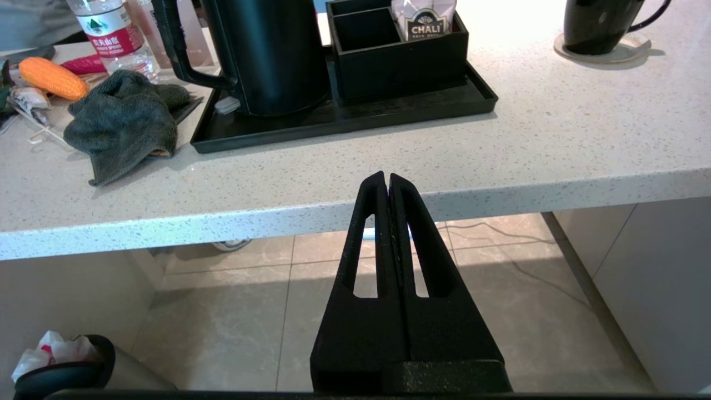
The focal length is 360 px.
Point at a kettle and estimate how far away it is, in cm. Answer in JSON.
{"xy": [273, 76], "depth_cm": 42.8}
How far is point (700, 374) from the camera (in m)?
0.74
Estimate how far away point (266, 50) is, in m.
0.41
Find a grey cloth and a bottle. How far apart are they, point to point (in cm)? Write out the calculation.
Grey cloth: at (122, 129), depth ~ 44.8 cm
Bottle: at (114, 35), depth ~ 50.7 cm
Difference in the image plane ~ 15.7 cm
Depth difference = 50.7 - 44.8 = 5.9 cm
Straight-line distance = sqrt(difference in the image plane**2 + depth difference**2) = sqrt(15.7**2 + 5.9**2) = 16.8 cm
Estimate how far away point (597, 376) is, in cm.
96.0
